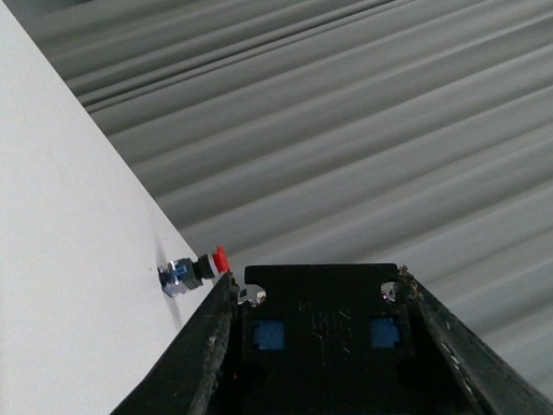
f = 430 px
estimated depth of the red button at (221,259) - 51.6 cm
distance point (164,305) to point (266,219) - 67.2 cm
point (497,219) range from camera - 113.1 cm
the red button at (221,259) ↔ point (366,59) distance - 99.7 cm
